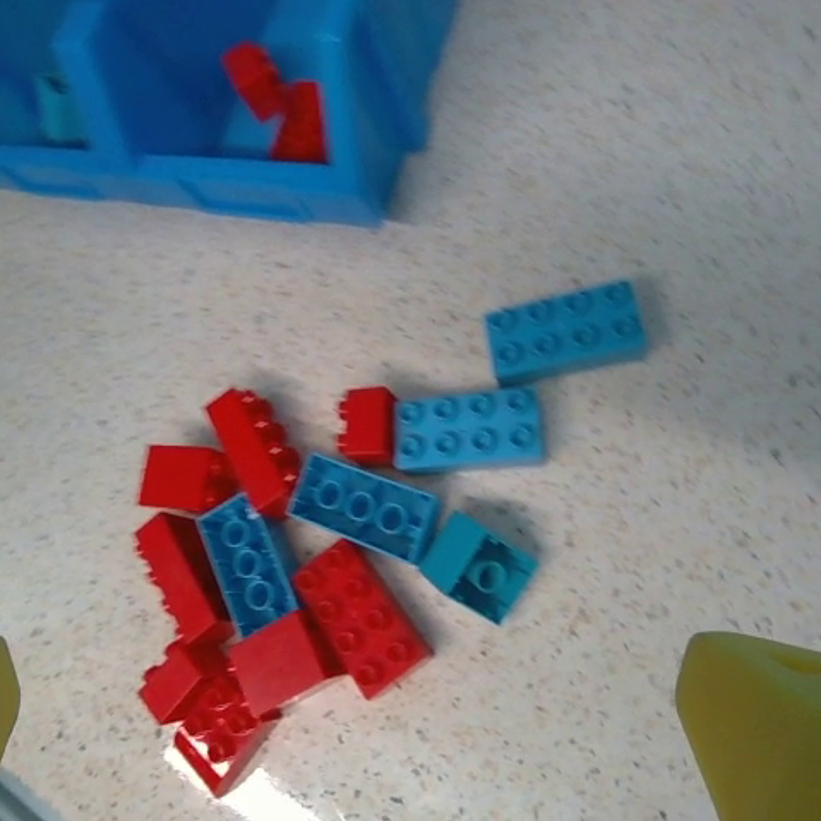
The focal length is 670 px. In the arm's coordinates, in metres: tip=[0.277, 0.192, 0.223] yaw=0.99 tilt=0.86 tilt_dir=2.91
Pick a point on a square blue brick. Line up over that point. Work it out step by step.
Square blue brick: at (581, 329)
Spot straight below the gripper: (529, 655)
Error right in the picture ≈ 0.038 m
Error up in the picture ≈ 0.131 m
Picture right, in the arm's axes = (cos(yaw), sin(yaw)) = (cos(0.99), sin(0.99)) = (0.549, 0.836)
Picture up, in the arm's axes = (-sin(yaw), cos(yaw)) = (-0.836, 0.549)
Move = error right × picture right + error up × picture up = 0.038 × (0.549, 0.836) + 0.131 × (-0.836, 0.549) = (-0.089, 0.104) m
New position = tip + move = (0.277, 0.192) + (-0.089, 0.104) = (0.188, 0.296) m
Distance to move = √((-0.089)² + 0.104²) = 0.137 m
Lined up to begin with (within 0.02 m)? 0.137 ≥ 0.02, so no
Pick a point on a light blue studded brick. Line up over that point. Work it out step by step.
Light blue studded brick: at (384, 515)
Spot straight below the gripper: (529, 655)
Error right in the picture ≈ -0.055 m
Error up in the picture ≈ 0.060 m
Picture right, in the arm's axes = (cos(yaw), sin(yaw)) = (cos(0.99), sin(0.99)) = (0.549, 0.836)
Picture up, in the arm's axes = (-sin(yaw), cos(yaw)) = (-0.836, 0.549)
Move = error right × picture right + error up × picture up = -0.055 × (0.549, 0.836) + 0.060 × (-0.836, 0.549) = (-0.080, -0.013) m
New position = tip + move = (0.277, 0.192) + (-0.080, -0.013) = (0.197, 0.179) m
Distance to move = √((-0.080)² + (-0.013)²) = 0.081 m
Lined up to begin with (within 0.02 m)? 0.081 ≥ 0.02, so no
